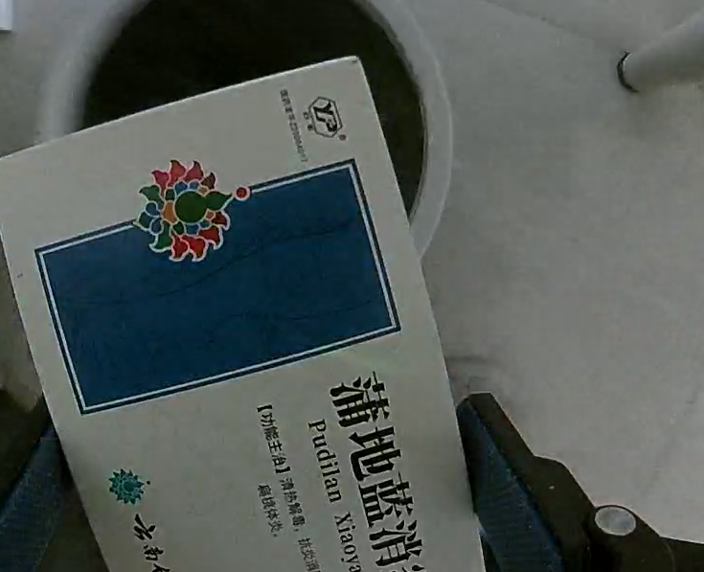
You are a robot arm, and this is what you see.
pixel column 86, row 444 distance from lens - 0.09m
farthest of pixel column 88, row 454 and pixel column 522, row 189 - pixel column 522, row 189
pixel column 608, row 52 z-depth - 0.50m
